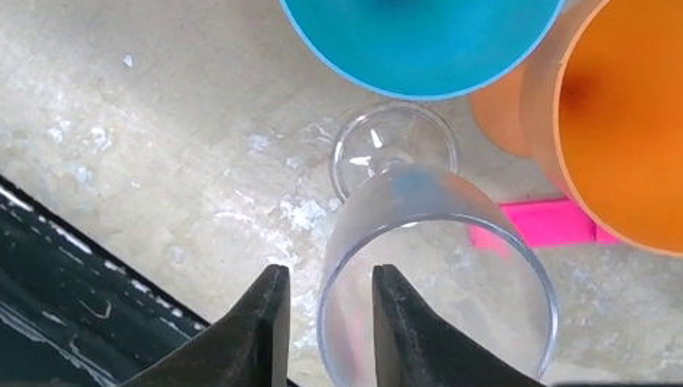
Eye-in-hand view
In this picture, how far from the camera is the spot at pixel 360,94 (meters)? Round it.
The camera is separated from the spot at pixel 360,94 by 0.33 meters.

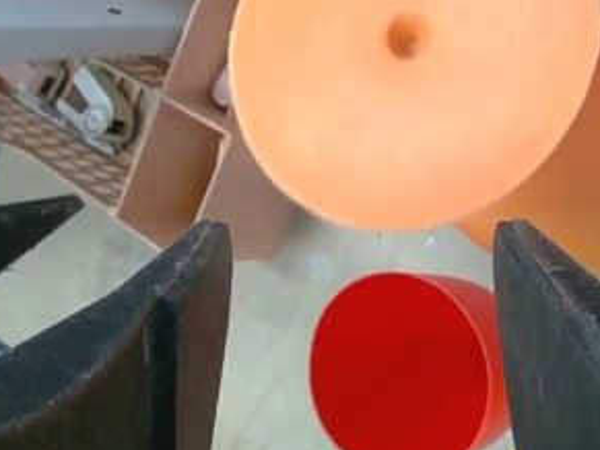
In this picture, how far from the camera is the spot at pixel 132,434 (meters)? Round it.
The camera is separated from the spot at pixel 132,434 by 0.09 meters.

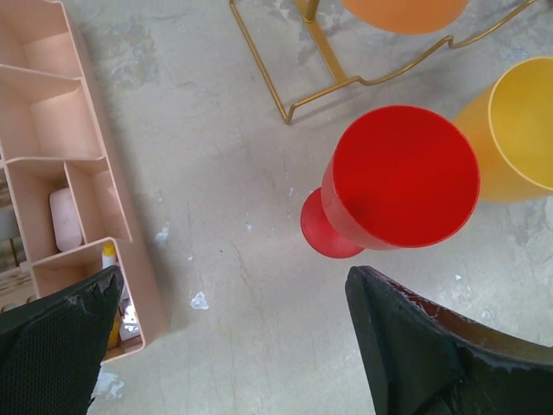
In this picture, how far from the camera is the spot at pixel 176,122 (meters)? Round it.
The camera is separated from the spot at pixel 176,122 by 0.37 meters.

